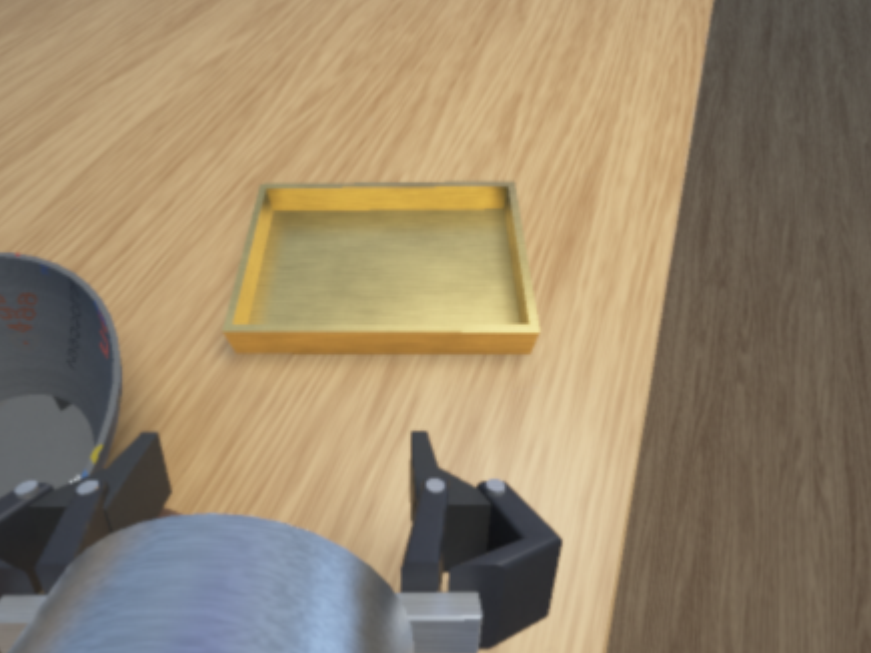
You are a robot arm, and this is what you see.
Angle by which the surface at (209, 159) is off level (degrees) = 0
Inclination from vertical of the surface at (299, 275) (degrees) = 90
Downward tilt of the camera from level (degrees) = 58
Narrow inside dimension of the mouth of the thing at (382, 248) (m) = 0.10
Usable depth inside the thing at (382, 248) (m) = 0.02
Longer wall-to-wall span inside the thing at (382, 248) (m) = 0.15
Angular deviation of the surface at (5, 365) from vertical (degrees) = 37
